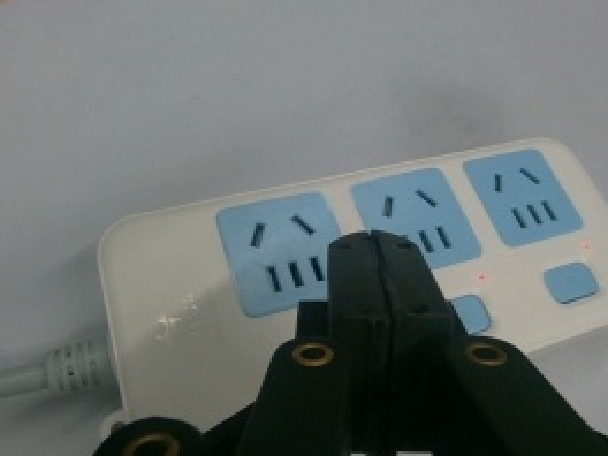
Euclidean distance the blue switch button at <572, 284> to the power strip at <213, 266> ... 111 mm
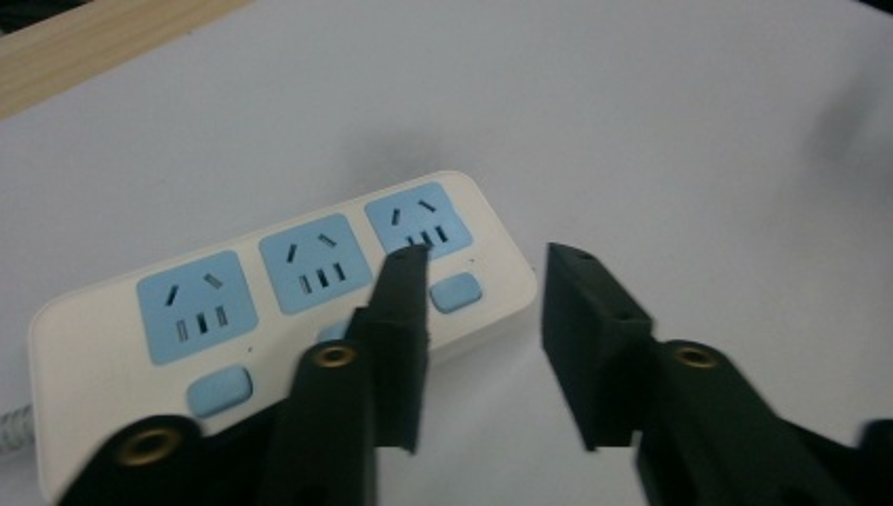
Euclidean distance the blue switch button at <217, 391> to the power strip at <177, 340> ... 23 mm
